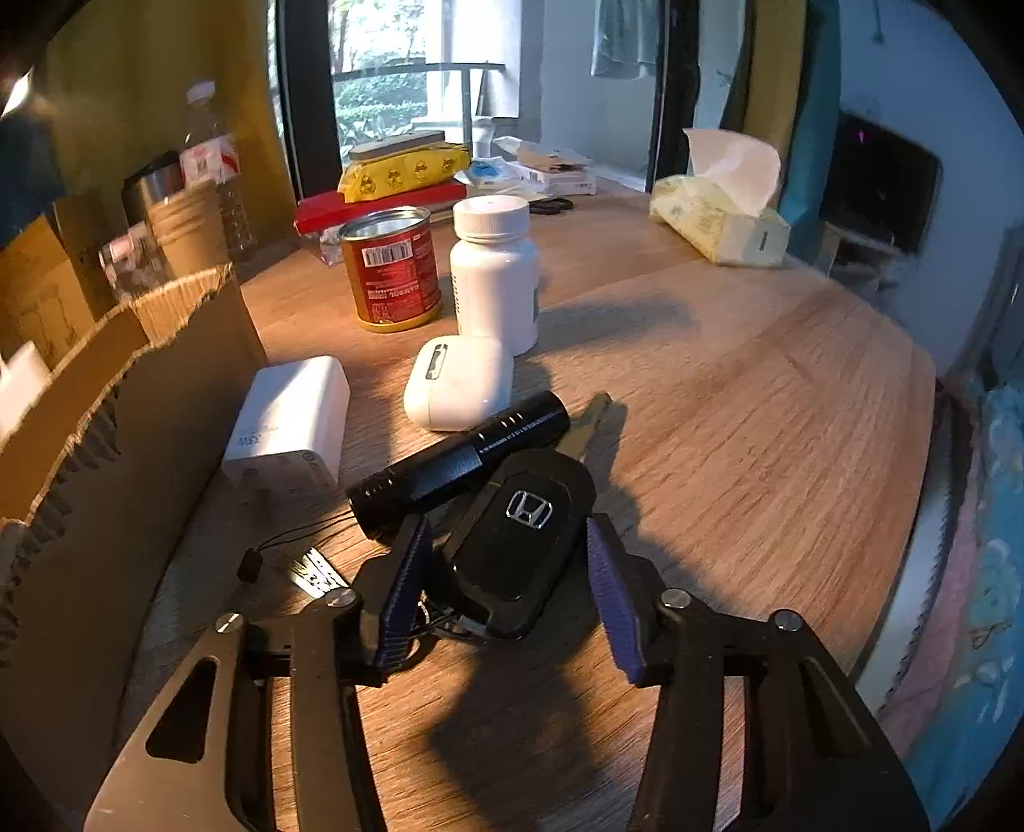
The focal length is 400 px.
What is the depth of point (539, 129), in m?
1.804
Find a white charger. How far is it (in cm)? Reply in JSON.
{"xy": [289, 429], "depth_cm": 13.3}
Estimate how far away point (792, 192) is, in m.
0.609
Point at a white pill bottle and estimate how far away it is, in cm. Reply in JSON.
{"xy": [496, 267], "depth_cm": 16.5}
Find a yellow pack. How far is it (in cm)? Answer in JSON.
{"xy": [403, 171], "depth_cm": 33.2}
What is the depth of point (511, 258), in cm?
16.4
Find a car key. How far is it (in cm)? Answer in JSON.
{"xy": [510, 550], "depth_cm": 11.0}
